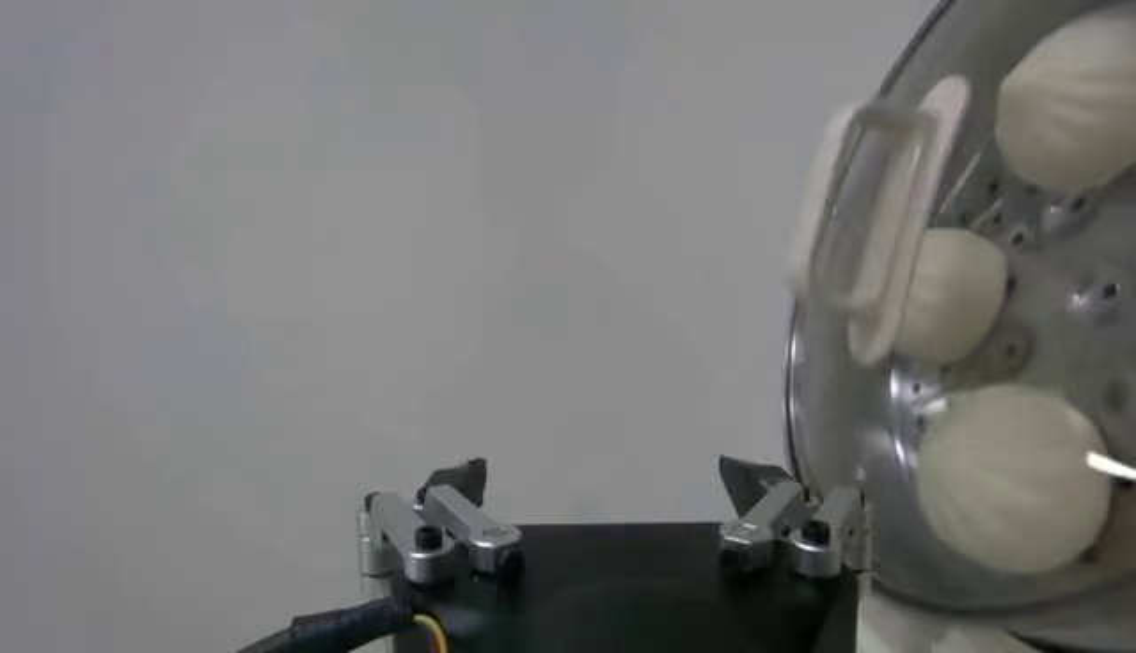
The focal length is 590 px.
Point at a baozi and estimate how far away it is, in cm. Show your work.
Position in the image: (1003, 479)
Edges: (1013, 385), (1013, 572)
Size in the image = 572 - 385 = 187 px
True size: about 7.8 cm
Depth = focal length * true size / size in the image = 590 * 7.8 / 187 = 24.6 cm
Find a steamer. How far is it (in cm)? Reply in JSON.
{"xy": [891, 465], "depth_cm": 33.8}
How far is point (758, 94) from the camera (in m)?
0.580
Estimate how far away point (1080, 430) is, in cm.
23.0
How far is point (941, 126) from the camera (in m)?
0.230
